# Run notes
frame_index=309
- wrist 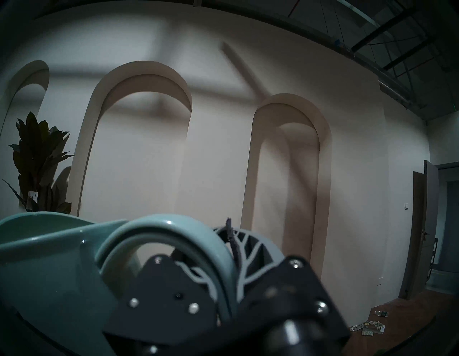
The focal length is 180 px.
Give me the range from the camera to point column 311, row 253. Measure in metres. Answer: 1.58 meters
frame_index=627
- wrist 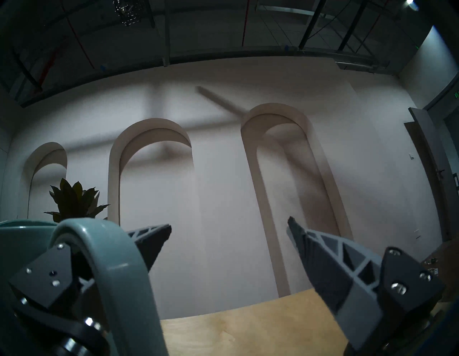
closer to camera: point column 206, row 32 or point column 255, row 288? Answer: Point column 255, row 288
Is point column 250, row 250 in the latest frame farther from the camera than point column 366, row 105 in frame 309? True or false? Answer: False
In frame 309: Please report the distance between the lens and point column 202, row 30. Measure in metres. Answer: 1.43 meters
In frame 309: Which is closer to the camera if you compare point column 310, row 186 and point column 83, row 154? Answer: Point column 83, row 154
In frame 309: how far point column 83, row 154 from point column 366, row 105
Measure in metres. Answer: 2.86 meters
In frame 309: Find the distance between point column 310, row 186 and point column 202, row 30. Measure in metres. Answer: 1.80 meters
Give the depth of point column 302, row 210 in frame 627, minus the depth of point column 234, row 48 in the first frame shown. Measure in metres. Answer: 0.22 meters
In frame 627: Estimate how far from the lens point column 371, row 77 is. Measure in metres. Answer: 2.60 meters
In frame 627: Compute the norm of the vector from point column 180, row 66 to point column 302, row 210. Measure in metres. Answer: 2.19 meters
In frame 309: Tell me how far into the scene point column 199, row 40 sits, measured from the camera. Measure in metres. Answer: 1.41 meters
